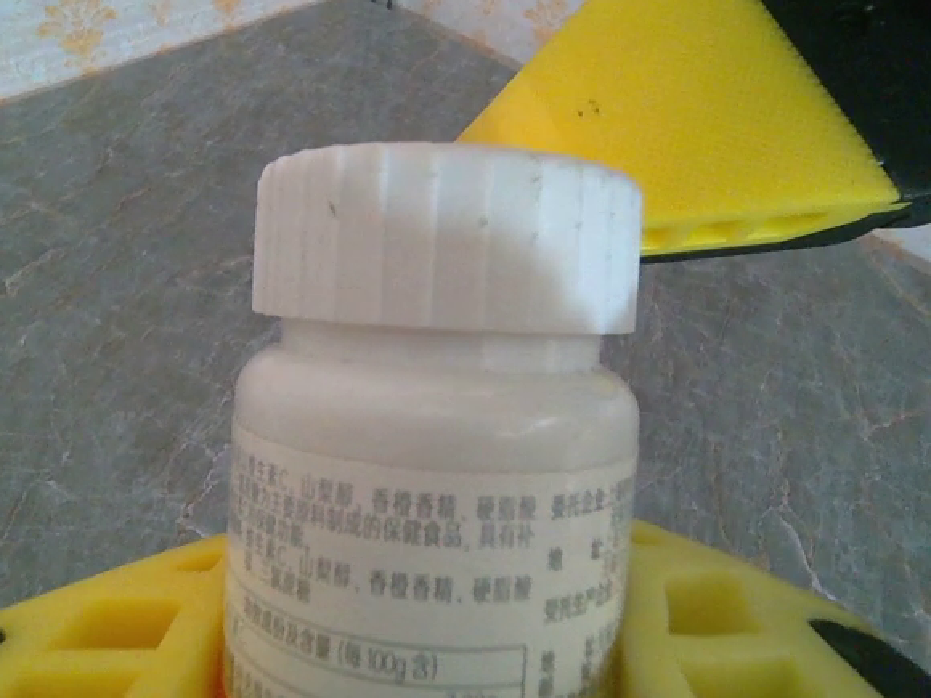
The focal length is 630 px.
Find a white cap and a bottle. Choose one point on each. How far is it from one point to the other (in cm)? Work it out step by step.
White cap: pixel (405, 235), depth ≈ 5.1 cm
Bottle: pixel (437, 434), depth ≈ 5.0 cm
Gap in the image plane ≈ 1.6 cm
Depth gap = 5.1 - 5.0 = 0.1 cm
Straight-line distance = sqrt(gap in the image plane^2 + depth gap^2) = sqrt(1.6^2 + 0.1^2) = 1.6 cm
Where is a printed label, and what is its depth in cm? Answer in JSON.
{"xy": [387, 583], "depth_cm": 5.0}
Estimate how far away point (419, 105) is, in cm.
53.2
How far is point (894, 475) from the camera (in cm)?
34.8
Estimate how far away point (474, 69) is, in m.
0.596
